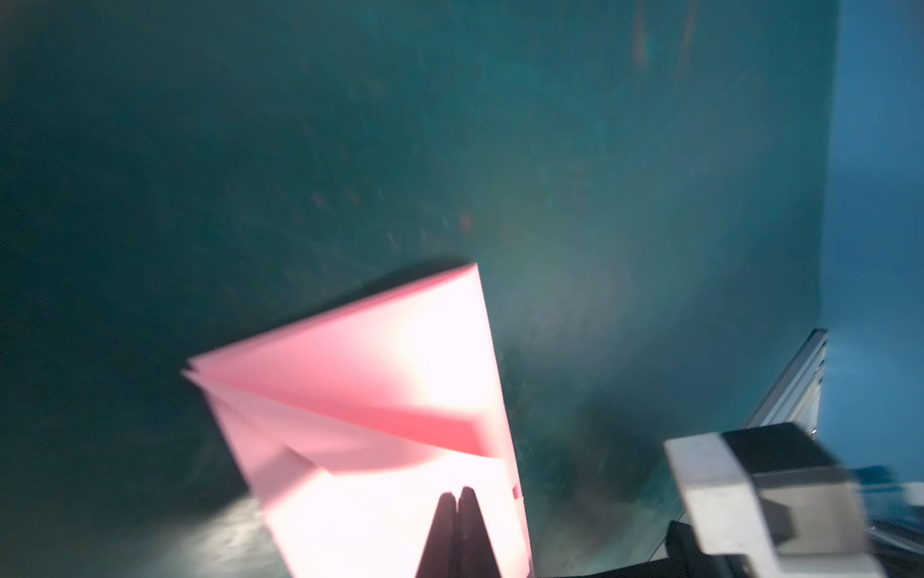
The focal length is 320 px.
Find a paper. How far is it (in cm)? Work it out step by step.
Position in the image: (380, 400)
Opposite edges: (240, 467), (505, 415)
Apparent span = √((505 − 240)² + (467 − 415)²) = 270 px
Real span ≈ 10.1 cm
Distance = focal length × real span / apparent span = 320 × 10.1 / 270 = 12.0 cm
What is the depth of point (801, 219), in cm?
32.5
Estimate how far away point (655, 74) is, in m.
0.172
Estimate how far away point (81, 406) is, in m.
0.078
